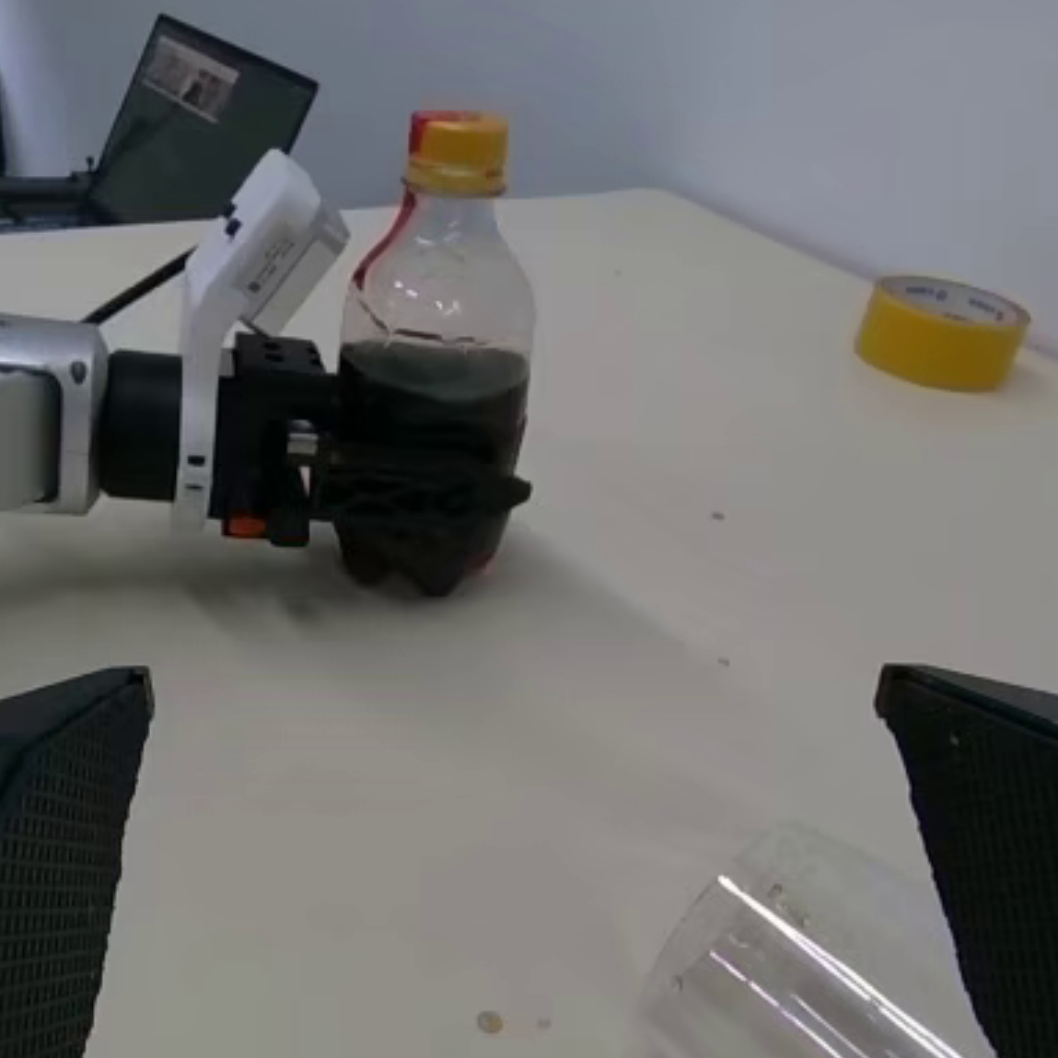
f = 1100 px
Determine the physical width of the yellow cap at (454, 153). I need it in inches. 1.2 inches
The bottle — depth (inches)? 13.5 inches
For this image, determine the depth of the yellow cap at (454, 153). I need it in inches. 12.9 inches
